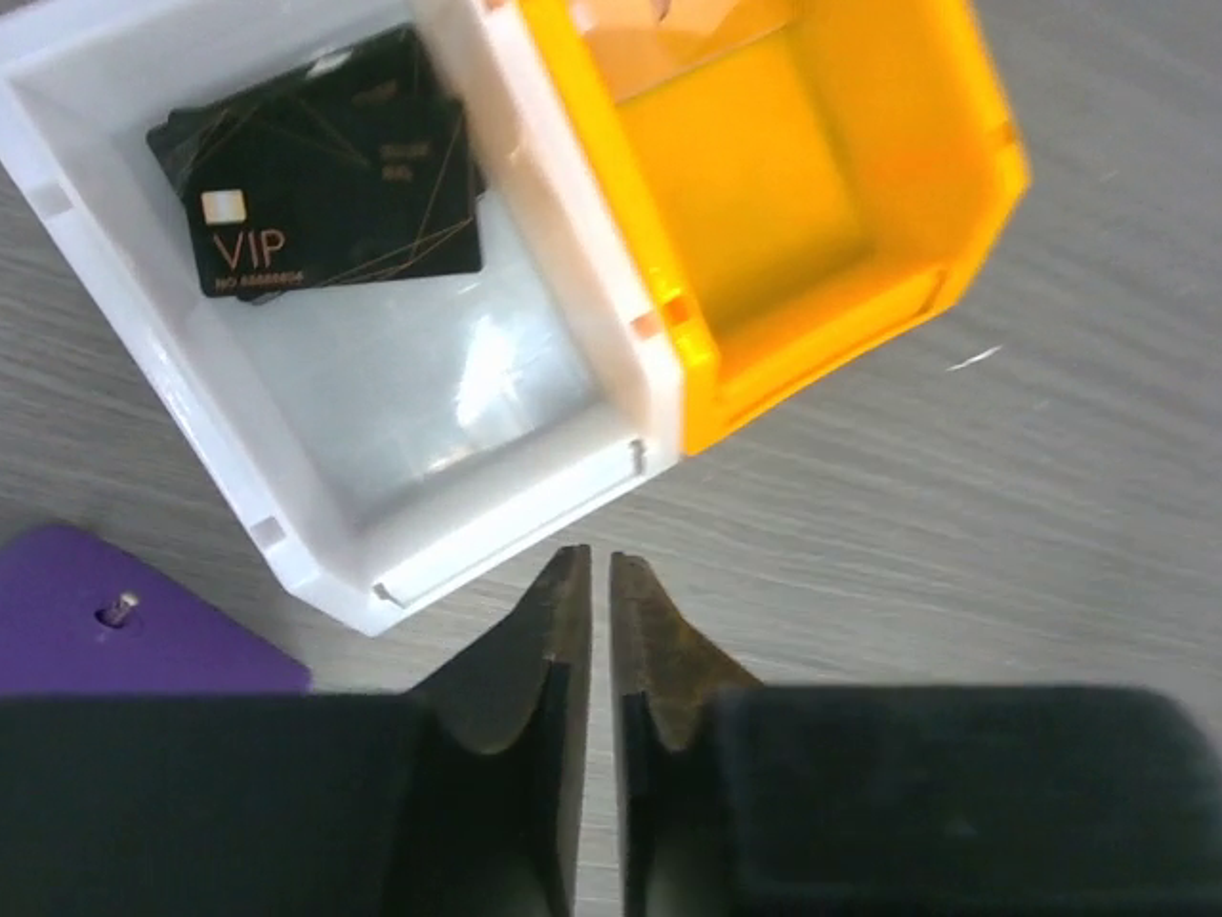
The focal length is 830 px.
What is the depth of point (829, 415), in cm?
33.3
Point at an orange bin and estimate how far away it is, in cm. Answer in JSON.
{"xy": [799, 134], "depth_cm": 30.1}
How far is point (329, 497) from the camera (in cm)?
27.7
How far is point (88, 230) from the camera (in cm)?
18.4
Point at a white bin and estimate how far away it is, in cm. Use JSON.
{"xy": [417, 419], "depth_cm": 28.8}
